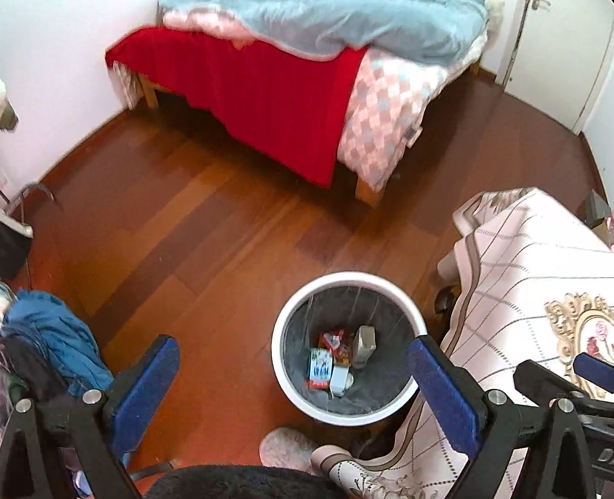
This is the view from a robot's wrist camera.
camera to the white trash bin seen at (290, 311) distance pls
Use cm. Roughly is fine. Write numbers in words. forty-four centimetres
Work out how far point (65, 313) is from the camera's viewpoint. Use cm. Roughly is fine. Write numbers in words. fifty-three centimetres
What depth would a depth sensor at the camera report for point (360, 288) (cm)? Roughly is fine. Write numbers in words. forty-eight centimetres
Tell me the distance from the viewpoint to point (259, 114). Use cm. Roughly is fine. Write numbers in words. eighty centimetres
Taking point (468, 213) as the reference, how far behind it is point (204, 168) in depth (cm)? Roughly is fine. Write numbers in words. forty-two centimetres
